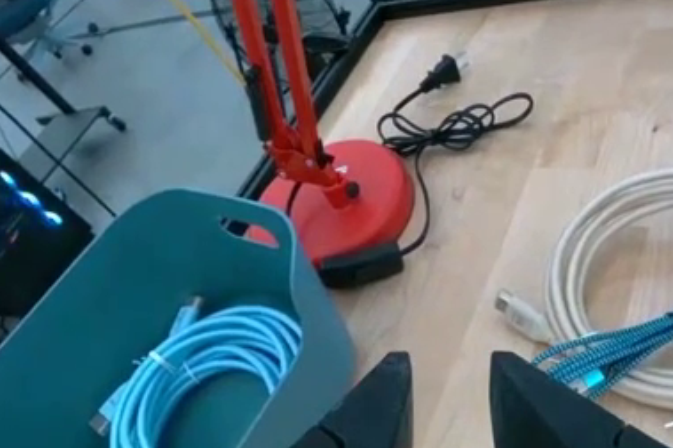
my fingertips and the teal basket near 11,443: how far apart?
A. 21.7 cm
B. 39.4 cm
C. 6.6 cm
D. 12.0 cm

B

